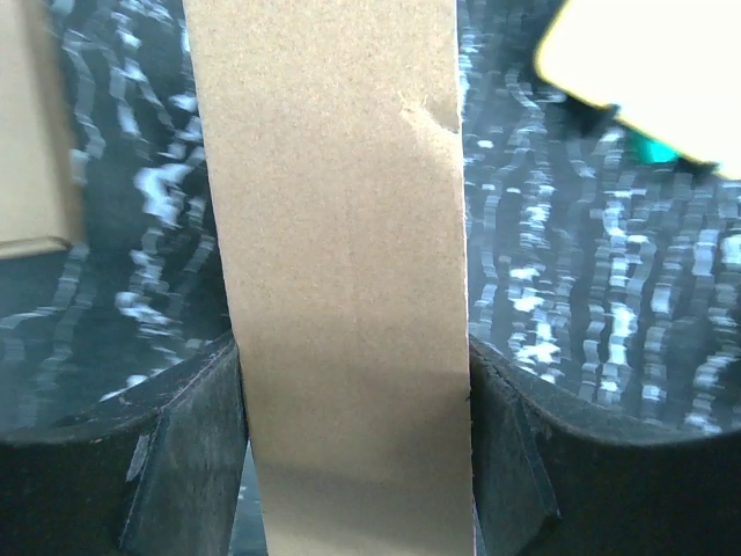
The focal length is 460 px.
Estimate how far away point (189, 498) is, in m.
0.09
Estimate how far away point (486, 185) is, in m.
0.39
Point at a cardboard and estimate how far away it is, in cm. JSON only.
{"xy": [328, 97], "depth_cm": 9.9}
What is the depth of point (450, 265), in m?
0.11
